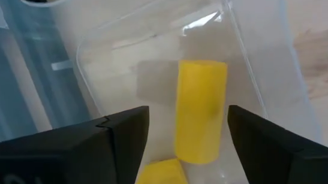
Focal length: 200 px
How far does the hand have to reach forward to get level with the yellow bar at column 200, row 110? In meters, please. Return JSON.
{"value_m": 0.006}
